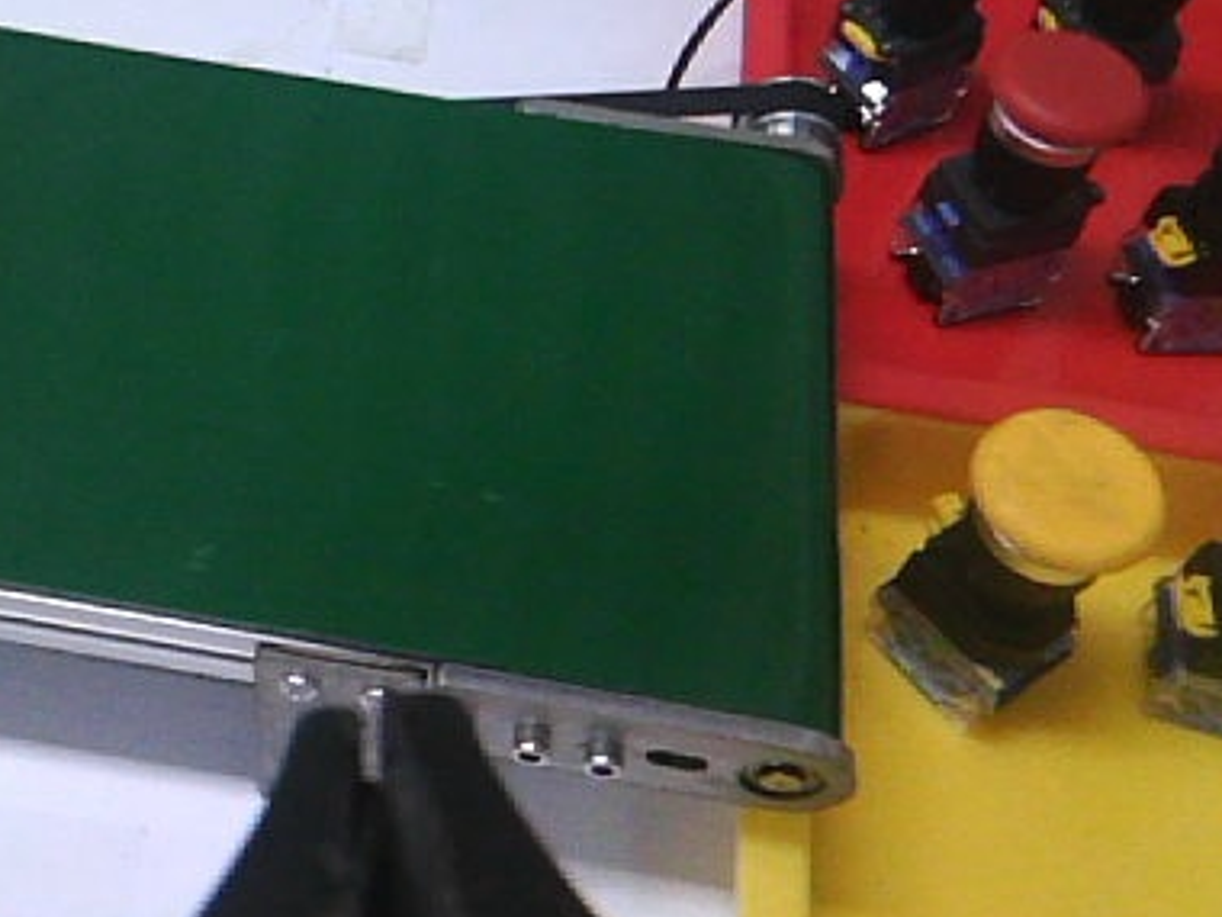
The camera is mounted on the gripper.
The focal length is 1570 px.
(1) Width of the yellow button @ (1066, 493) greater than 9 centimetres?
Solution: No
